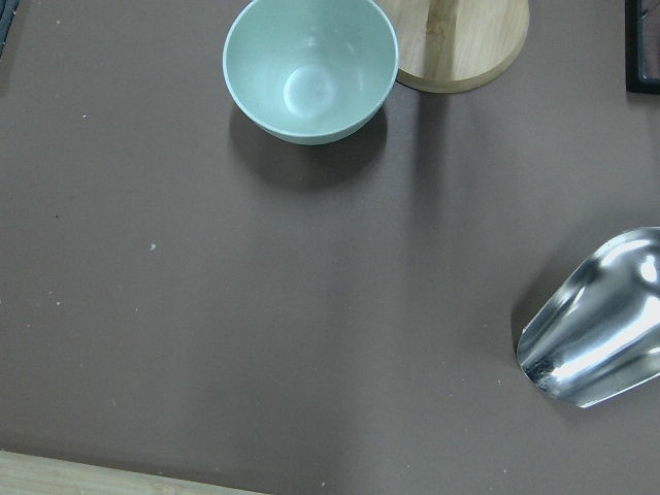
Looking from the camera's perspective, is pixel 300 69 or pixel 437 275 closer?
pixel 437 275

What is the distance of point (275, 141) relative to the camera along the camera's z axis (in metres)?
0.410

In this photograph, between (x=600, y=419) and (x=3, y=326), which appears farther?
(x=3, y=326)

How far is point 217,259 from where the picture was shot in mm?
391

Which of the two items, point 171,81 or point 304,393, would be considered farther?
point 171,81

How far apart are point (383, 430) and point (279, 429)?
0.078 m

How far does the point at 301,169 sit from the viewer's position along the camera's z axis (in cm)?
40.4

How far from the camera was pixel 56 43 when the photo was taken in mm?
439

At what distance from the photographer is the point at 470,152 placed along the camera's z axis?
40.1cm

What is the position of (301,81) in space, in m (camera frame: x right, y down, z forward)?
(-0.026, -0.141, 0.411)

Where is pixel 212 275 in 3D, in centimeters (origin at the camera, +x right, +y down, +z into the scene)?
(-9.6, 2.4, 38.8)

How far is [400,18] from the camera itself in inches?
16.55

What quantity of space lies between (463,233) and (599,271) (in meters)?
0.101

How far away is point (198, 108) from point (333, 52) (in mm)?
128

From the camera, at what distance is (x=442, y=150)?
1.320 feet

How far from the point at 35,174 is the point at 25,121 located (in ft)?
0.175

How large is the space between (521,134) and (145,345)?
1.161 feet

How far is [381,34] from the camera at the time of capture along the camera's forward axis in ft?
1.232

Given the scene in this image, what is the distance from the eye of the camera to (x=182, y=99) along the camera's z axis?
16.61 inches

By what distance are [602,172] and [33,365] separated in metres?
0.487

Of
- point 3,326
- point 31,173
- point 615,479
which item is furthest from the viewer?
point 31,173

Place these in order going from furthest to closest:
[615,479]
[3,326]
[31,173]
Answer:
[31,173]
[3,326]
[615,479]

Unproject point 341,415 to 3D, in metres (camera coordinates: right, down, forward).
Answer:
(0.008, 0.129, 0.362)
